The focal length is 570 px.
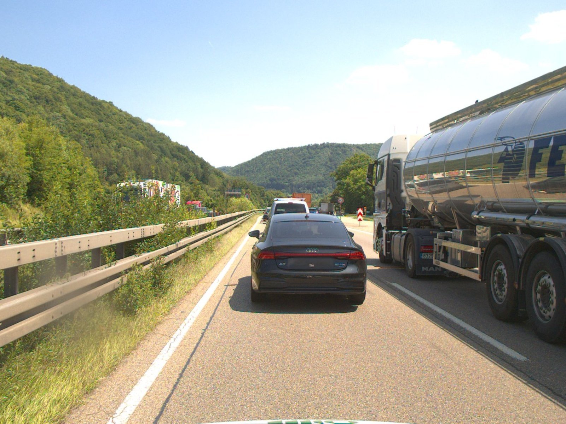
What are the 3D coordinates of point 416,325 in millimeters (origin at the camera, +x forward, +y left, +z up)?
(7456, -1735, -1411)

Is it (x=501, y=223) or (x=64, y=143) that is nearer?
(x=501, y=223)

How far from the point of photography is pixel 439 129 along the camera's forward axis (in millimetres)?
13153

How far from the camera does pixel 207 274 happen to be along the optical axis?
12.7 meters

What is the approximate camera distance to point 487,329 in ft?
23.6

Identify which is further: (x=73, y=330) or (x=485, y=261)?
(x=485, y=261)

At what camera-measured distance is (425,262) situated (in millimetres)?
12170

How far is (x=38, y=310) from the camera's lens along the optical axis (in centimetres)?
511

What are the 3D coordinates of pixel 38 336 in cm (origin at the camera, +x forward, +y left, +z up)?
(560, 240, -117)

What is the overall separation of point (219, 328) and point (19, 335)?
2.96m

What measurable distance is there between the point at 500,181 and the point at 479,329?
2.54m

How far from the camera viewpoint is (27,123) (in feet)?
226

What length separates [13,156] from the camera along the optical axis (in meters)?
56.2

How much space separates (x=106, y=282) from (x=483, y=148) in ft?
20.3

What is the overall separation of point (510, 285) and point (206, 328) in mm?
4226

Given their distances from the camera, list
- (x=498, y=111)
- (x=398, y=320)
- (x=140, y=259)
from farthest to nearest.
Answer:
(x=498, y=111) > (x=140, y=259) > (x=398, y=320)

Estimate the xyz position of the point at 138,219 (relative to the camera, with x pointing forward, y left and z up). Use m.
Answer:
(10.02, 2.54, -0.12)

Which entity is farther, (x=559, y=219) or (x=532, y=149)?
(x=532, y=149)

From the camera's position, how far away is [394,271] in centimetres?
1387

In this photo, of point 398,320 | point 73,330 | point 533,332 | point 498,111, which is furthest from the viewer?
point 498,111

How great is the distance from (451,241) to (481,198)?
120 cm

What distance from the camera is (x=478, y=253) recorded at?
33.1ft

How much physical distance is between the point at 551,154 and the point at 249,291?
18.0 ft
